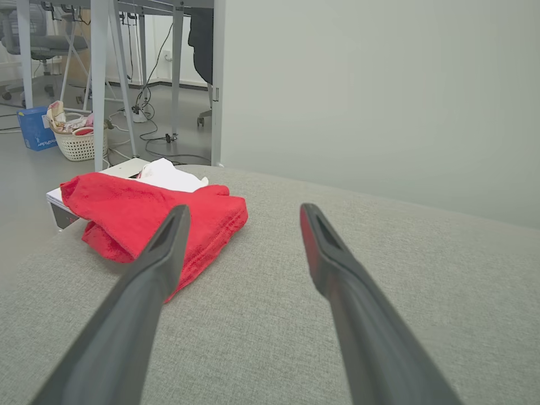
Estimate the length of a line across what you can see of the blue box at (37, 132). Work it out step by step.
Actual size ≈ 21.0 cm
Opposite edges: (31, 108), (42, 149)
Size in pixels = sqrt((42 - 31)^2 + (149 - 108)^2) = 42 px
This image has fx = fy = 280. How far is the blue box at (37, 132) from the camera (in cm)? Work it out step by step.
Depth = focal length * actual size / size in pixels = 280 * 21.0 / 42 = 140.0 cm
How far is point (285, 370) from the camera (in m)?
0.21
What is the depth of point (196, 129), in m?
1.91
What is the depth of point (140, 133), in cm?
176.4
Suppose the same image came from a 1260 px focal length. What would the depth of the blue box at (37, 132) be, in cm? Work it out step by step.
Depth = focal length * actual size / size in pixels = 1260 * 21.0 / 42 = 630.0 cm
